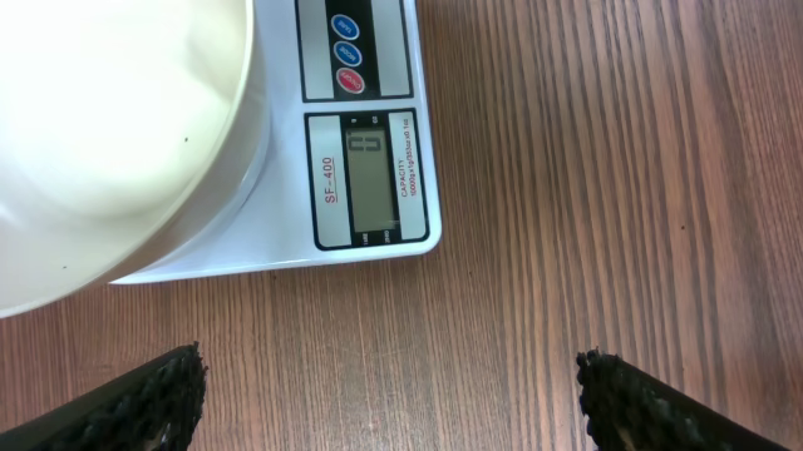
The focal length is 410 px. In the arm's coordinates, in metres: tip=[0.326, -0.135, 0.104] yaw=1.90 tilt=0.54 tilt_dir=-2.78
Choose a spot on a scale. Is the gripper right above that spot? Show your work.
Scale: at (335, 204)
Going straight down, the gripper lands at: (404, 308)
Error right in the picture ~ -0.034 m
Error up in the picture ~ 0.052 m
Picture right, in the arm's axes = (cos(yaw), sin(yaw)) = (cos(1.90), sin(1.90)) = (-0.323, 0.946)
Picture up, in the arm's axes = (-sin(yaw), cos(yaw)) = (-0.946, -0.323)
Move = error right * picture right + error up * picture up = -0.034 * (-0.323, 0.946) + 0.052 * (-0.946, -0.323) = (-0.038, -0.049) m
New position = tip + move = (0.326, -0.135) + (-0.038, -0.049) = (0.288, -0.184) m
Distance to move = sqrt((-0.038)**2 + (-0.049)**2) = 0.062 m
Lined up (within 0.02 m)? 0.062 >= 0.02, so no
